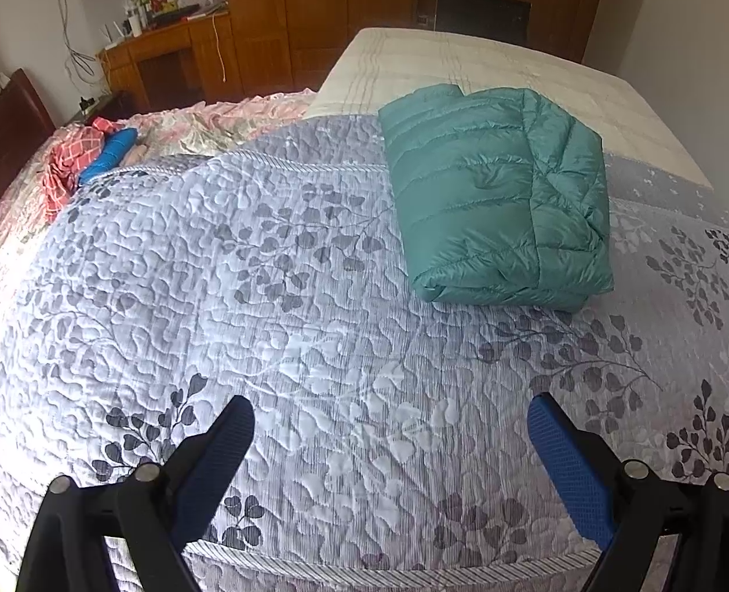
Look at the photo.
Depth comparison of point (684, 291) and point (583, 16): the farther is point (583, 16).
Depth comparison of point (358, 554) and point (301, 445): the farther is point (301, 445).
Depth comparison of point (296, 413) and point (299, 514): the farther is point (296, 413).
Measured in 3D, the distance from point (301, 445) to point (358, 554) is 10.3 centimeters.
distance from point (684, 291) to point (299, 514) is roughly 55.9 centimeters
